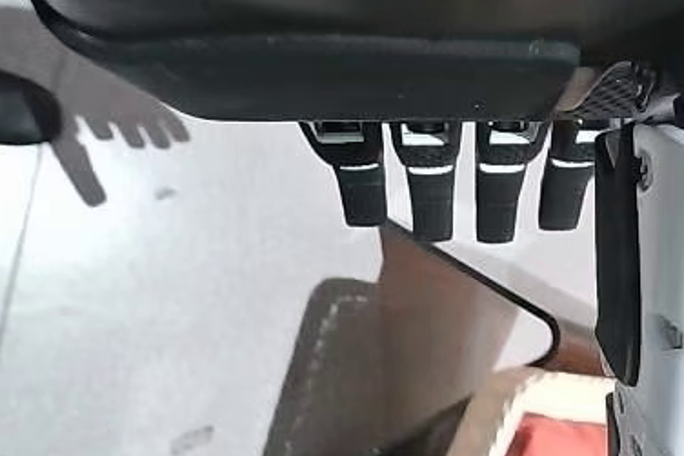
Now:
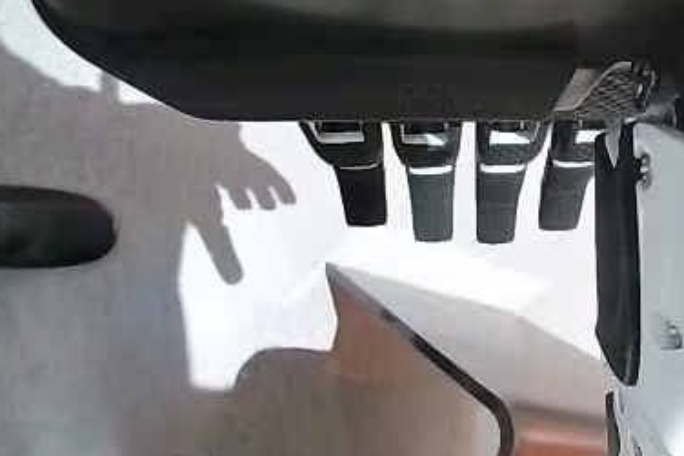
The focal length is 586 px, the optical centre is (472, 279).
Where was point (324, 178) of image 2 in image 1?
hidden
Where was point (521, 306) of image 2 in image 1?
[517, 255]
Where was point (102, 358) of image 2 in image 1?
[215, 277]
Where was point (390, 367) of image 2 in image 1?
[418, 298]
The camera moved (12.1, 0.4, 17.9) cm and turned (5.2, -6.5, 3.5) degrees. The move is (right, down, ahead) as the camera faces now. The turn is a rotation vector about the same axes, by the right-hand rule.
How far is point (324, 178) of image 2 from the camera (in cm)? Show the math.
Same point in image 1: hidden, so can't triangulate
Estimated depth ≈ 62.6 cm
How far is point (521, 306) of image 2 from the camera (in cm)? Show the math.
Same point in image 1: (517, 255)
Lens distortion: small
Without the rotation = (517, 255) rotated by (-5.2, 6.5, -3.5) degrees = (585, 303)
Disparity in x = 585 - 521 = 64 px
Pixels from centre = 585 - 472 = 113 px
Depth = (focal length · move right - pixels from centre · move ahead) / disparity = (586 · 12.1 - 113 · 17.9) / 64 = (7090.6 - 2022.7) / 64 = 5067.9 / 64 = 79.2 cm
